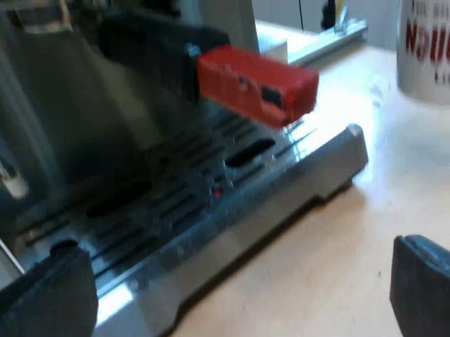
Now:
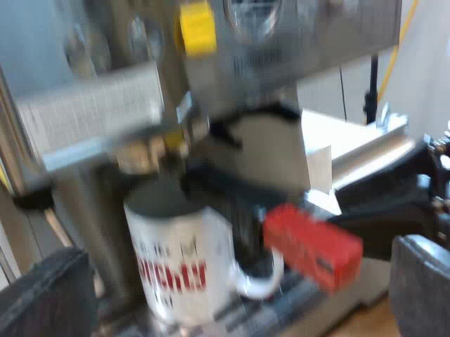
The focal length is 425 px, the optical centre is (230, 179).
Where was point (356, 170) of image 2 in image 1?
hidden
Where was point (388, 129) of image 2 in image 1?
[347, 33]
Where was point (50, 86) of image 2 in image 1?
out of view
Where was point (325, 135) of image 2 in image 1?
hidden
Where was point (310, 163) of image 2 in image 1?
hidden
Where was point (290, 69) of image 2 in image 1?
out of view
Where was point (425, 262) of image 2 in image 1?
on the gripper
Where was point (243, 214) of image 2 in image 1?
[173, 57]
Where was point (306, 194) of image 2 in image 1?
hidden
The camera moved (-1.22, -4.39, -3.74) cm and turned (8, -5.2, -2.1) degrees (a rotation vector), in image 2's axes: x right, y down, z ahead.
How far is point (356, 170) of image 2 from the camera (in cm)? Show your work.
Same point in image 1: hidden, so can't triangulate
Depth ≈ 65.9 cm
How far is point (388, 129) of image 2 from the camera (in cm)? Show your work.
Same point in image 1: (347, 33)
Lens distortion: small
Corrected for the turn = (347, 33) rotated by (-8, 5.2, 2.1) degrees = (389, 98)
Parallax in y = 98 - 129 = -31 px
Pixels from centre = 98 - 179 = -81 px
Depth = (focal length × move down - pixels from centre × move ahead) / parallax = (425 × (-4.39) - (-81) × (-3.74)) / (-31) = (-1865.75 - 302.94) / (-31) = -2168.69 / (-31) = 70.0 cm
